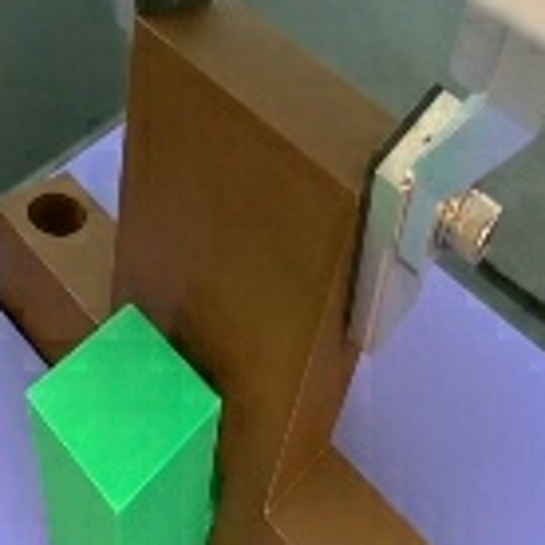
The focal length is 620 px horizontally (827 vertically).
pixel (13, 345)/pixel (191, 234) farther from lens	Pixel (13, 345).
viewer distance to pixel (539, 495)	19.9 centimeters.
pixel (144, 467) z-depth	12.1 centimeters.
pixel (471, 543) range from camera	18.5 centimeters.
dist pixel (155, 57) to pixel (191, 234)	2.9 centimeters.
Distance (pixel (361, 306), pixel (13, 345))	12.8 centimeters.
d(pixel (539, 495), pixel (144, 467))	13.8 centimeters.
measured depth of pixel (155, 57)	13.0 centimeters.
